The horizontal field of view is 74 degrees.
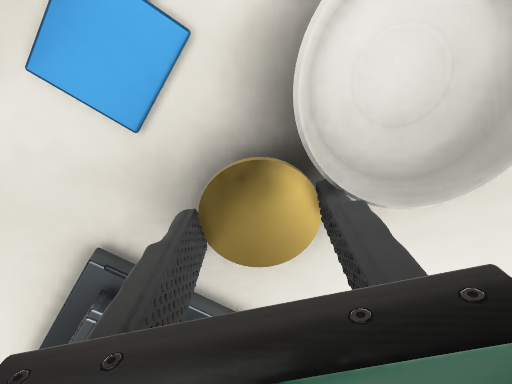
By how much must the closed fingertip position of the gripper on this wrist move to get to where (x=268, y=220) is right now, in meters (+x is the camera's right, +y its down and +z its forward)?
(0.005, 0.003, -0.001)

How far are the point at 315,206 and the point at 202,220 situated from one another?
0.061 m

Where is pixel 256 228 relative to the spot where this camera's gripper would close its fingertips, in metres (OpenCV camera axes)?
(-0.002, 0.007, 0.001)

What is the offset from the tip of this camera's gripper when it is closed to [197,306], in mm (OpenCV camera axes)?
(-40, 63, 38)

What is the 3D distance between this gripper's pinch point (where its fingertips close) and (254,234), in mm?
11

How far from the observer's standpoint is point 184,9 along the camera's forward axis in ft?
0.523

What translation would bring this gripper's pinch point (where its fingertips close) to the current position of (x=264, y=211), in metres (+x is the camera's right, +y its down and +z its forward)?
(0.003, -0.002, -0.004)

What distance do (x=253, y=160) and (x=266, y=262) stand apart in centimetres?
6.3

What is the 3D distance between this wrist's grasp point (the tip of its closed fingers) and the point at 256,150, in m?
0.036

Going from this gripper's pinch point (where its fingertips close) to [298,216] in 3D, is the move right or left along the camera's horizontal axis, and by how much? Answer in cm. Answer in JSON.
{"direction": "right", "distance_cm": 2.1}

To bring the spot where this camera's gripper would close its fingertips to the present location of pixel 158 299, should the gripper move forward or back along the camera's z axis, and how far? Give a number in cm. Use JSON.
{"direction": "back", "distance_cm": 7.1}

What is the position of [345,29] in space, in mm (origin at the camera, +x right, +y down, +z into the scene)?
(40, -73, 154)

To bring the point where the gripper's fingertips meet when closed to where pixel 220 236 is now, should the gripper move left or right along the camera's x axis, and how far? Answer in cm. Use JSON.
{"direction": "left", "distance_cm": 2.2}

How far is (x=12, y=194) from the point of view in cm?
19.8

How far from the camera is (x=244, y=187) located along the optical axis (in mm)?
175

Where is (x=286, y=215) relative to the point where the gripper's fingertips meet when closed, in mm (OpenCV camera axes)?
(14, 0, -3)

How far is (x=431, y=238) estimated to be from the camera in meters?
0.220

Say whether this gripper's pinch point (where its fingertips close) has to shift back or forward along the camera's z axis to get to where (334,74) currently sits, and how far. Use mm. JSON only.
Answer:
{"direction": "back", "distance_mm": 22}

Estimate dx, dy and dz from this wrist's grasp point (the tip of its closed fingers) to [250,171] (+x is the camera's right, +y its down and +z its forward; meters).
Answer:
(-0.005, -0.023, -0.014)

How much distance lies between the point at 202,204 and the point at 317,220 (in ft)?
0.204
